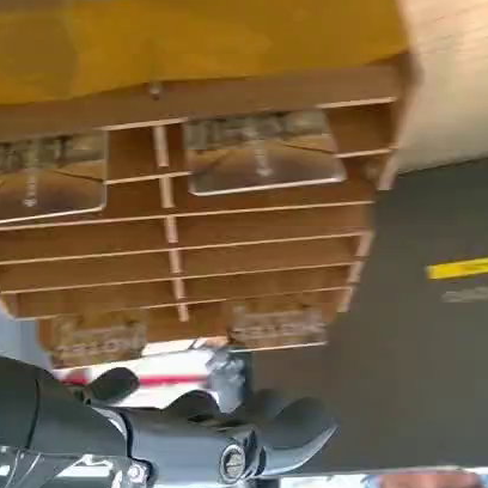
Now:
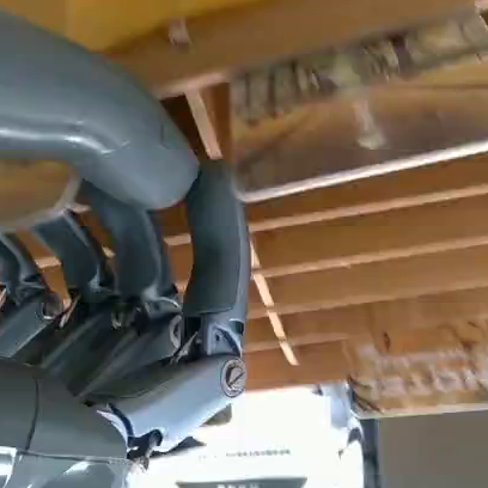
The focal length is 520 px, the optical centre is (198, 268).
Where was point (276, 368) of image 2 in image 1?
[168, 327]
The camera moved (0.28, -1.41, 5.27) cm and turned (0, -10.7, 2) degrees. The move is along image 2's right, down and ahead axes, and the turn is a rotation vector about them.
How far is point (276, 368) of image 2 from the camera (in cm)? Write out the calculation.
Same point in image 1: (168, 327)
Lens distortion: small
With the camera's turn undone = (168, 327) rotated by (0, 10.7, -2) degrees = (268, 327)
Shift in y = 327 - 368 = -41 px
Pixels from centre = 327 - 268 = 59 px
Depth = (focal length * move down - pixels from centre * move ahead) / shift = (520 * (-1.41) - 59 * 5.27) / (-41) = (-733.2 - 310.93) / (-41) = -1044.13 / (-41) = 25.5 cm
